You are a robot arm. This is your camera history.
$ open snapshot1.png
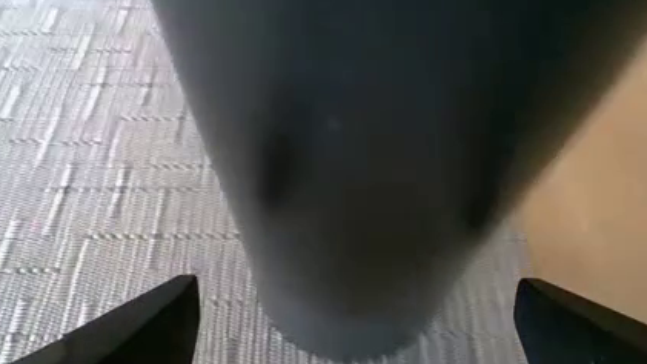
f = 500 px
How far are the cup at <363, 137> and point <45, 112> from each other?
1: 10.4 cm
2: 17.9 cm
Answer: 2
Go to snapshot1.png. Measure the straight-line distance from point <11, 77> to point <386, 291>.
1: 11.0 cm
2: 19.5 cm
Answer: 2
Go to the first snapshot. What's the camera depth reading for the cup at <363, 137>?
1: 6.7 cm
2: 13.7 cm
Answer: 1
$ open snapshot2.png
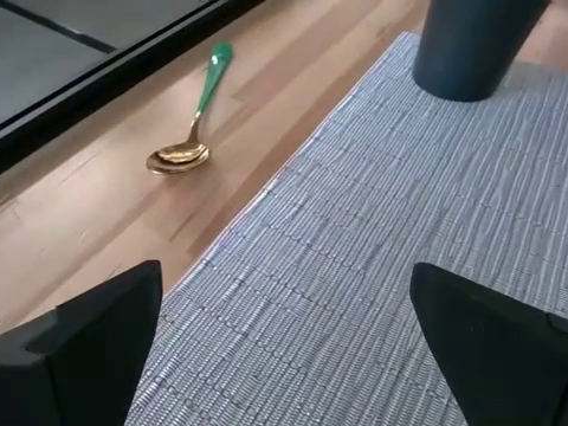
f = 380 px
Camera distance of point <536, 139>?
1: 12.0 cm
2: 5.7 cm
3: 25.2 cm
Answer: 3
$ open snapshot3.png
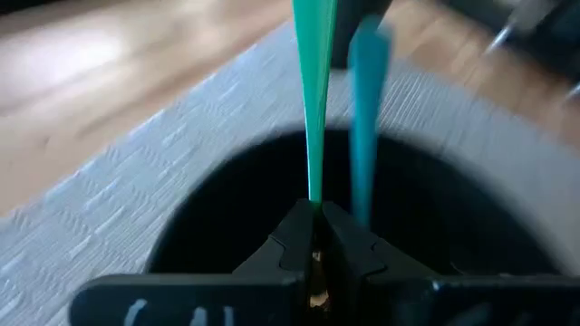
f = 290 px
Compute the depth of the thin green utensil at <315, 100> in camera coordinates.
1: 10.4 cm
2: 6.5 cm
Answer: 1
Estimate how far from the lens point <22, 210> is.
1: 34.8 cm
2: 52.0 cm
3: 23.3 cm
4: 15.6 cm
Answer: 4
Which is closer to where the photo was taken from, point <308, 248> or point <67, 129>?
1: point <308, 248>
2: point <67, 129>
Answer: 1
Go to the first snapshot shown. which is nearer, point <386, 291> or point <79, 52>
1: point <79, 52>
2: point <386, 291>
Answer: 2
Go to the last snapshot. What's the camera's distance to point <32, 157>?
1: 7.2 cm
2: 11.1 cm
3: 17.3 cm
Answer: 3
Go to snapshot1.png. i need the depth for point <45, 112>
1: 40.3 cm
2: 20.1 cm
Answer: 2
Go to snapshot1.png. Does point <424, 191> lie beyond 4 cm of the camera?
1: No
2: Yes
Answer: 2
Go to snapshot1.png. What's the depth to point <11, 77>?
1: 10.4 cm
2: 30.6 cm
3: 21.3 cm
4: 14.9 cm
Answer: 3
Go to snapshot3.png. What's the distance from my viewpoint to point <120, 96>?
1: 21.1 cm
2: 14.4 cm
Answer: 1
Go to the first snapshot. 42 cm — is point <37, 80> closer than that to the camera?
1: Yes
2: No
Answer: 1
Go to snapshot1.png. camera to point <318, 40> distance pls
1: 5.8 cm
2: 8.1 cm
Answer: 1
